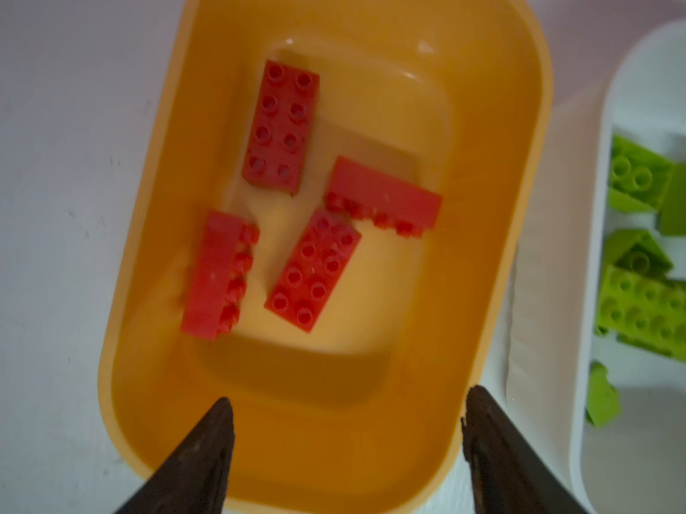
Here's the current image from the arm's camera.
Given the yellow tub near (503,223) and the spot at (446,248), the farther one from the lens is the spot at (446,248).
Checking the spot at (537,154) against the spot at (626,414), the one with less depth is the spot at (537,154).
Comparing how far the spot at (630,199) and the spot at (586,136) are from the camera, the nearer is the spot at (586,136).
In terms of distance to the camera, between the spot at (470,271) and the spot at (354,434) the larger belongs to the spot at (354,434).
The segment joining the spot at (626,414) and the yellow tub near (503,223) has a length of 202 mm.
